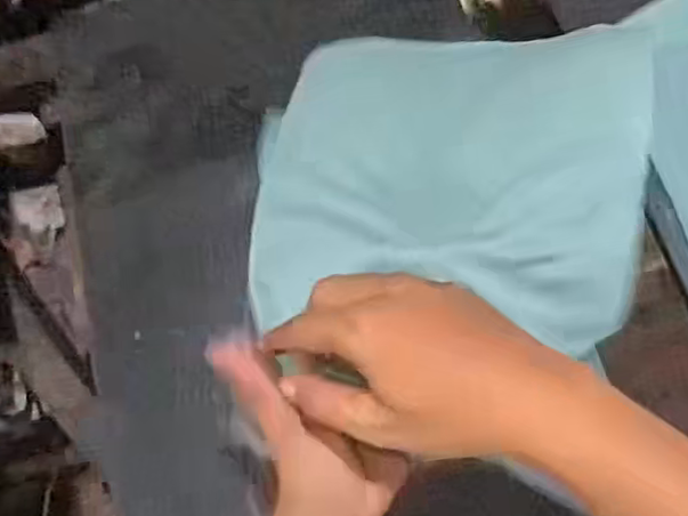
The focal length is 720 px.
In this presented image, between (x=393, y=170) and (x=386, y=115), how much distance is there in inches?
1.92

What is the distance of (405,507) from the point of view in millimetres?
528

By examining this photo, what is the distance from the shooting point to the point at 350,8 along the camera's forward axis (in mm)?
698

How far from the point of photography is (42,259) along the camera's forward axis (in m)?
1.048

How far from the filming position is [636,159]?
0.495 meters

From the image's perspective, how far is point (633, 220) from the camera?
488 millimetres

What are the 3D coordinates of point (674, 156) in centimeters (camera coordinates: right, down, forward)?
(38.5, -11.7, 78.9)

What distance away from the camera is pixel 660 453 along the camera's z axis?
0.316 metres

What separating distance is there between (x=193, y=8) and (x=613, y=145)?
44.5cm

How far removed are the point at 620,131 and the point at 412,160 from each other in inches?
6.10

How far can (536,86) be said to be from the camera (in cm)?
52.9

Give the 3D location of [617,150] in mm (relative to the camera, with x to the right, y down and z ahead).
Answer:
(199, -79, 499)

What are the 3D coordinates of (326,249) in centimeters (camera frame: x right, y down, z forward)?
(-1.0, -0.7, 52.9)

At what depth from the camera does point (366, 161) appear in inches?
21.44

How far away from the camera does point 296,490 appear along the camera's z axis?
15.59 inches
